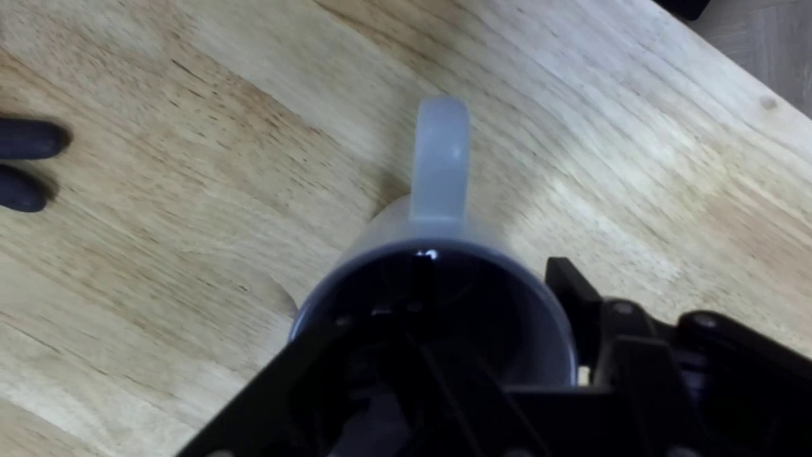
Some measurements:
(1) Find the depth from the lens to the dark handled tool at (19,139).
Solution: 0.239 m
